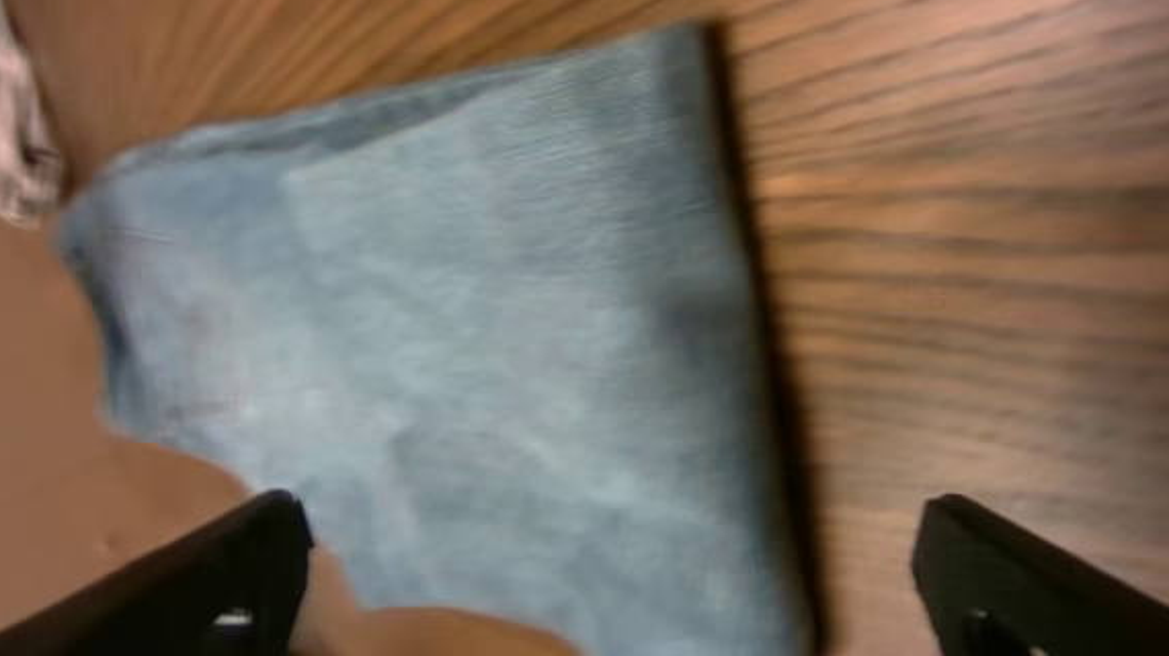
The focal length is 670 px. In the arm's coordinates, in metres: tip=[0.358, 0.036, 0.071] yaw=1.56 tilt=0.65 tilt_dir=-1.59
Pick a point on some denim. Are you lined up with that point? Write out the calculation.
Denim: at (415, 275)
Spot straight below the gripper: (825, 322)
Gap right in the picture ≈ -0.129 m
Gap up in the picture ≈ -0.016 m (as if seen from straight overhead; perspective puts the point's pixel above the landing spot)
Picture right, in the arm's axes = (cos(yaw), sin(yaw)) = (cos(1.56), sin(1.56)) = (0.011, 1.000)
Picture up, in the arm's axes = (-sin(yaw), cos(yaw)) = (-1.000, 0.011)
Move = gap right * picture right + gap up * picture up = -0.129 * (0.011, 1.000) + (-0.016) * (-1.000, 0.011) = (0.015, -0.129) m
New position = tip + move = (0.358, 0.036) + (0.015, -0.129) = (0.373, -0.093) m
Length of the move = sqrt(0.015^2 + (-0.129)^2) = 0.130 m
Lined up (within 0.02 m)? 0.130 >= 0.02, so no
